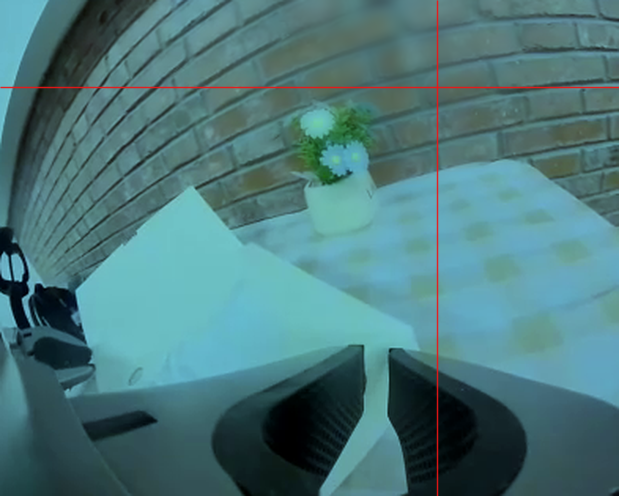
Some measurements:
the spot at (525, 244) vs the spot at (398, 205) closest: the spot at (525, 244)
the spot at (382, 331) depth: 5 inches
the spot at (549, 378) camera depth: 4 inches
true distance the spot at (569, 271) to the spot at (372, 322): 7 inches
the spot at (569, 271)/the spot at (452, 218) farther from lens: the spot at (452, 218)
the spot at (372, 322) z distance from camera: 5 inches
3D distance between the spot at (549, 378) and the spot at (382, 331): 4 inches
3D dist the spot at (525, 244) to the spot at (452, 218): 4 inches
